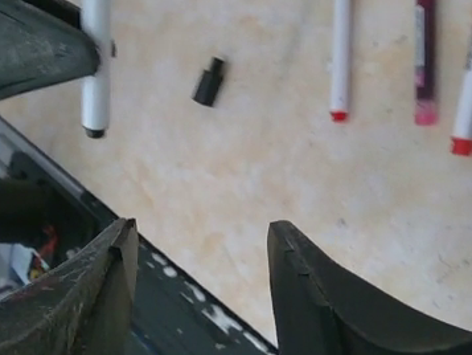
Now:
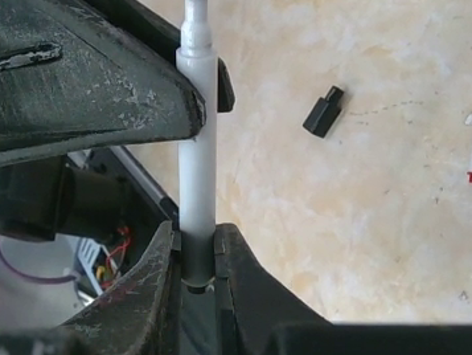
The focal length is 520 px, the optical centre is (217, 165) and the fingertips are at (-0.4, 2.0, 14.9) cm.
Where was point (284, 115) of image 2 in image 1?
[177, 93]
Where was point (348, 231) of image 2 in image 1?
[243, 186]
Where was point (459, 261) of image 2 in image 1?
[334, 193]
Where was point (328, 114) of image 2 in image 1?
[213, 84]
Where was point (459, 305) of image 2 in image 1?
[339, 231]
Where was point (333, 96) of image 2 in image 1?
[215, 66]
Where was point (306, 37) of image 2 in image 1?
[187, 18]
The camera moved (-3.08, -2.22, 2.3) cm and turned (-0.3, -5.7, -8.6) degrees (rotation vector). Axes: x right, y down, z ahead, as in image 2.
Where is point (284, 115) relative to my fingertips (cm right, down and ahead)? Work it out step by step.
Match in image 1: (177, 93)
Lens distortion: small
Without the rotation = (177, 93) rotated by (0.3, 5.7, 8.6) degrees = (240, 89)
Shift in x = 240 - 284 = -44 px
Pixels from centre = 240 - 217 = 23 px
Depth = (focal length * move right - pixels from centre * move ahead) / shift = (520 * (-3.08) - 23 * 2.3) / (-44) = (-1601.6 - 52.9) / (-44) = -1654.5 / (-44) = 37.6 cm
Right of the camera = (x - centre x) * depth / focal length = (284 - 217) * 37.6 / 520 = 4.8 cm
Down from the camera = (y - centre y) * depth / focal length = (115 - 165) * 37.6 / 520 = -3.6 cm
Offset = (right, down, depth) - fingertips = (4.8, -3.6, 37.6) - (-0.4, 2.0, 14.9) = (5.2, -5.6, 22.7) cm
Between the fingers? no
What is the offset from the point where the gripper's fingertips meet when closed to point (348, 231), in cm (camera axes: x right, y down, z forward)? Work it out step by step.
Match in image 1: (243, 186)
Lens distortion: small
Without the rotation = (243, 186) rotated by (0.3, 5.7, 8.6) degrees = (292, 191)
Shift in x = 292 - 348 = -56 px
Pixels from centre = 292 - 217 = 75 px
Depth = (focal length * move right - pixels from centre * move ahead) / shift = (520 * (-3.08) - 75 * 2.3) / (-56) = (-1601.6 - 172.5) / (-56) = -1774.1 / (-56) = 31.7 cm
Right of the camera = (x - centre x) * depth / focal length = (348 - 217) * 31.7 / 520 = 8.0 cm
Down from the camera = (y - centre y) * depth / focal length = (231 - 165) * 31.7 / 520 = 4.0 cm
Offset = (right, down, depth) - fingertips = (8.0, 4.0, 31.7) - (-0.4, 2.0, 14.9) = (8.4, 2.0, 16.8) cm
Between the fingers? no
